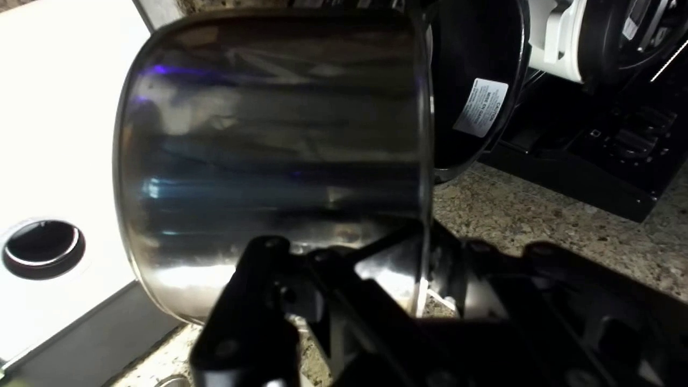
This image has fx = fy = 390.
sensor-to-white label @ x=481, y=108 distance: 0.487 m
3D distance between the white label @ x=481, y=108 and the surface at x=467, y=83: 0.036 m
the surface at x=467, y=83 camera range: 0.491 m
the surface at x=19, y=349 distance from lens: 0.555 m
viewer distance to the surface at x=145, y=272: 0.156 m
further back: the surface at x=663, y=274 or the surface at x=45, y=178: The surface at x=663, y=274
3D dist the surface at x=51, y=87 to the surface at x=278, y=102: 0.458 m
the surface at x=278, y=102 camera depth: 0.145 m
